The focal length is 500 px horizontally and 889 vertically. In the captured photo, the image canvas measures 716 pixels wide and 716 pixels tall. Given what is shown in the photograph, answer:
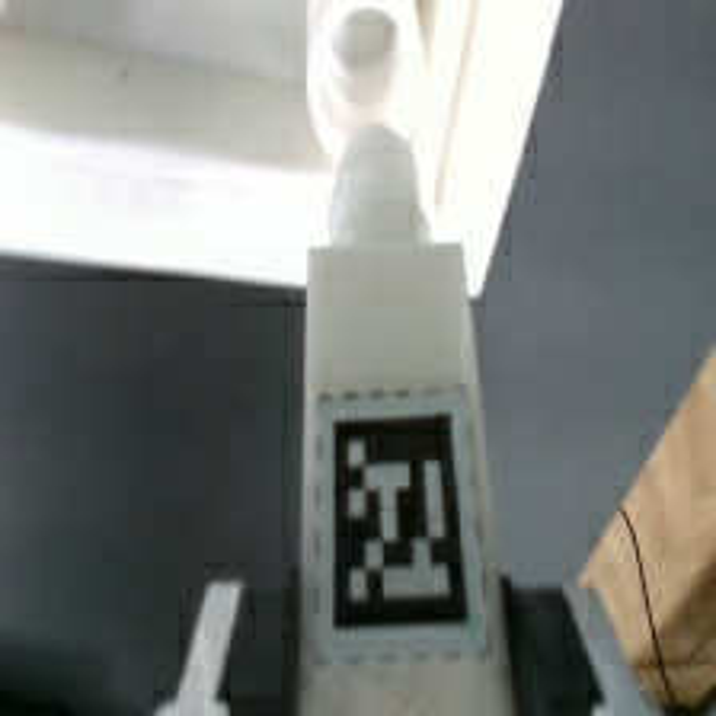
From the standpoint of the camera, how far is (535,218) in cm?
20.5

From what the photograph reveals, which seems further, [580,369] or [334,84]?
[580,369]

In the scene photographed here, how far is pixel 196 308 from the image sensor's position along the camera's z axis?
21.0 cm

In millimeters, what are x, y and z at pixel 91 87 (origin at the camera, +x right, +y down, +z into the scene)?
(-81, -44, 150)

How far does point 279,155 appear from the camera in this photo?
153 mm

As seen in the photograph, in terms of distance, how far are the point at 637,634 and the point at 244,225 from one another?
269.0 cm

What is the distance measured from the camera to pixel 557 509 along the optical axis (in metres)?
0.305

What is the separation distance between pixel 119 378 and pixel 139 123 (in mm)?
98

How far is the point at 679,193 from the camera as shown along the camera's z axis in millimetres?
206

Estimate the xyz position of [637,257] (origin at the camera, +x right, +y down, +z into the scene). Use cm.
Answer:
(11.9, -2.3, 22.0)

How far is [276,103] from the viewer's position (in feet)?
0.528

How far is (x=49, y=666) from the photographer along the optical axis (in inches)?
13.15

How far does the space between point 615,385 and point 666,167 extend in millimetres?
77

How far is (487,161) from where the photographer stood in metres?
0.155

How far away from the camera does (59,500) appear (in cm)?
25.8

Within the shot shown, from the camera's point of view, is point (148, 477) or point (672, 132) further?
point (148, 477)

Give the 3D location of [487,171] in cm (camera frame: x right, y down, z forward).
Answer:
(3.9, -3.2, 15.7)

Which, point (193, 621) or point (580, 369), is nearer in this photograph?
point (580, 369)

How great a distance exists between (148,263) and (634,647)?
9.104 ft

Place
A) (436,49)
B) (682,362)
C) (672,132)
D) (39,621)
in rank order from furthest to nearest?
(39,621), (682,362), (672,132), (436,49)

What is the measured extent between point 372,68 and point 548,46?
1.97 inches

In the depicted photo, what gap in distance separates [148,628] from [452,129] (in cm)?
27.5

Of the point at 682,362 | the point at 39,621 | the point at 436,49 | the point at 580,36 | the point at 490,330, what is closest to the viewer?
the point at 436,49
